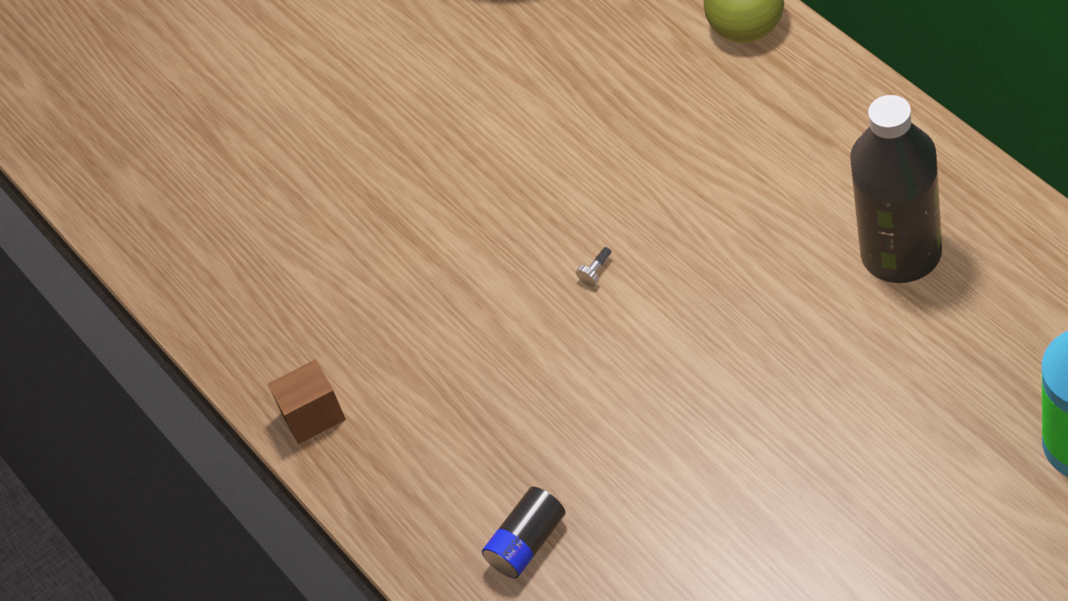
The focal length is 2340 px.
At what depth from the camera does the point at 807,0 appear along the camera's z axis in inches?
107.64

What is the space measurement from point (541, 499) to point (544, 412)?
0.337 ft

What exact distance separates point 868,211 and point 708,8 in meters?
0.288

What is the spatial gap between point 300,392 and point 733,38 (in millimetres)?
478

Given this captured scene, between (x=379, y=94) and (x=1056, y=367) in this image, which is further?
(x=379, y=94)

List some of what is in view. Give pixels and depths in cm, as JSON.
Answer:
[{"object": "bottle", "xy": [896, 194], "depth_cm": 171.8}, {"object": "bolt", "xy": [591, 270], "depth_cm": 184.2}]

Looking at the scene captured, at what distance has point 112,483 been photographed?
1.540m

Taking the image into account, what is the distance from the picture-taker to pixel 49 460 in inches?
76.71

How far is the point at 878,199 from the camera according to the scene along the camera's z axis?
172.7 cm

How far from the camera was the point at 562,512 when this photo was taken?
171.4cm

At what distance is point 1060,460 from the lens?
5.475 ft

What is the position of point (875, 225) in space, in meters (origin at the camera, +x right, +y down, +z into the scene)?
(0.256, -0.056, 1.756)

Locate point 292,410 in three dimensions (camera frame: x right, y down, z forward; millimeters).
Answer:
(-184, 84, 1783)

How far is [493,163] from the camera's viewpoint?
1.948 meters

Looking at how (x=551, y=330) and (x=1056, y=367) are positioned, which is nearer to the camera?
(x=1056, y=367)

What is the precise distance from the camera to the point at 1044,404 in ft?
5.385

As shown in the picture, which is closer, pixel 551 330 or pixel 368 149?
pixel 551 330

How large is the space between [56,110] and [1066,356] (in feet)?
3.084
